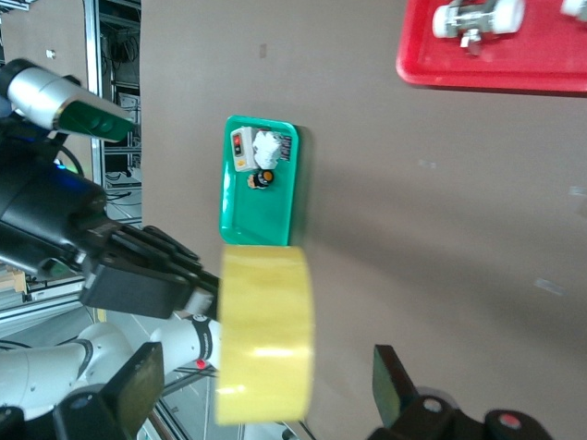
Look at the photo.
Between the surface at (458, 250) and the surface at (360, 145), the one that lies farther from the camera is the surface at (360, 145).
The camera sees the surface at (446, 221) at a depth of fifty-seven centimetres.
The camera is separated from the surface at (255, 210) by ninety-one centimetres.
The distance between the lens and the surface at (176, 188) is one hundred twenty-two centimetres.
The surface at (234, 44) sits ninety centimetres from the camera.
